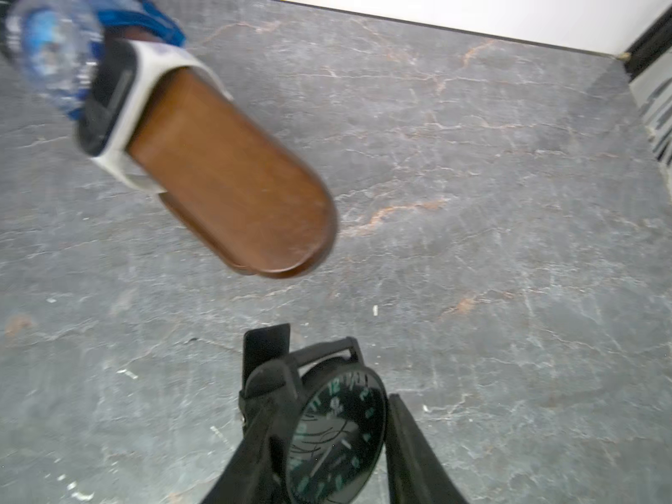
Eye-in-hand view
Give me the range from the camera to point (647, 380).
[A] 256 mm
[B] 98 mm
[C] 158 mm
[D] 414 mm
A
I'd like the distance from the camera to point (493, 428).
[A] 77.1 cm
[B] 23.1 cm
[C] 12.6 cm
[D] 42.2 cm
B
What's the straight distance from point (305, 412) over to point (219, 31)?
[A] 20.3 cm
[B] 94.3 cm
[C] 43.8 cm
C
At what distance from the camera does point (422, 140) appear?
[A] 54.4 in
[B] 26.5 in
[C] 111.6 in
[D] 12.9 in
D
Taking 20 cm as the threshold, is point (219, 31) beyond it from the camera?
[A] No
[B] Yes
B
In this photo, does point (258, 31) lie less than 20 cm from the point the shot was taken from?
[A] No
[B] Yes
A
